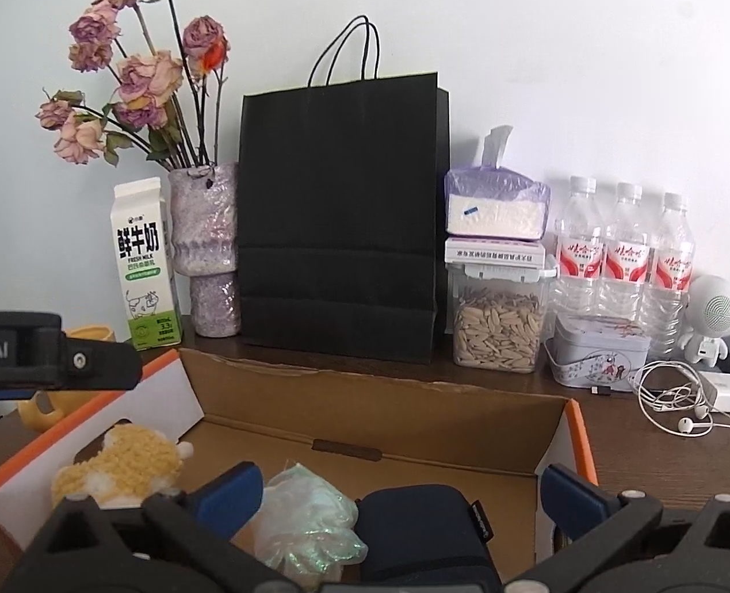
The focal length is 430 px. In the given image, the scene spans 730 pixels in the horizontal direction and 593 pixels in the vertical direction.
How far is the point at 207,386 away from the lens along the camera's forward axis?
35.5 cm

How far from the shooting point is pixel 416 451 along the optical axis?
0.991ft

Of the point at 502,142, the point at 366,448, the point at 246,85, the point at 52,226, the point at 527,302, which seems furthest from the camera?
the point at 52,226

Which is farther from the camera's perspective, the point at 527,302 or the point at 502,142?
the point at 527,302

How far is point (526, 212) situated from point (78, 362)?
39.0 centimetres

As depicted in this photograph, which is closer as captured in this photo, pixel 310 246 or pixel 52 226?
pixel 310 246

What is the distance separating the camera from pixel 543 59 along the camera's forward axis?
0.45 metres

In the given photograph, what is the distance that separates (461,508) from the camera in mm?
214

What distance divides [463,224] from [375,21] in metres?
0.34

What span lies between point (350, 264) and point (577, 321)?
26.5cm

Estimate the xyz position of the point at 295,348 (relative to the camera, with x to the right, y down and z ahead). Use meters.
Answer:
(-0.089, 0.065, 0.537)

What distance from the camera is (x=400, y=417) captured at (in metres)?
0.30

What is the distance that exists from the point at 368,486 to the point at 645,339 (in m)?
0.33

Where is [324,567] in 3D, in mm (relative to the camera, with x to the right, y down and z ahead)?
(-22, 128, 175)

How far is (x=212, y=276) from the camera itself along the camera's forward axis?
0.56m

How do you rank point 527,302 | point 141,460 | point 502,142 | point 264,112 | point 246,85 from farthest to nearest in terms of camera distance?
point 246,85 > point 264,112 > point 527,302 > point 502,142 > point 141,460

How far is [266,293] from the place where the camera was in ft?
1.76

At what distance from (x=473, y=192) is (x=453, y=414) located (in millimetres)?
224

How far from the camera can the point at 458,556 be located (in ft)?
0.58

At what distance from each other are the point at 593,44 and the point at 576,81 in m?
0.07

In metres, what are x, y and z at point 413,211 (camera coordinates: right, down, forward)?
(0.050, -0.091, 0.446)

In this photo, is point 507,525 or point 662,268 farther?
point 662,268

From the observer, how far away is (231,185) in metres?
0.53
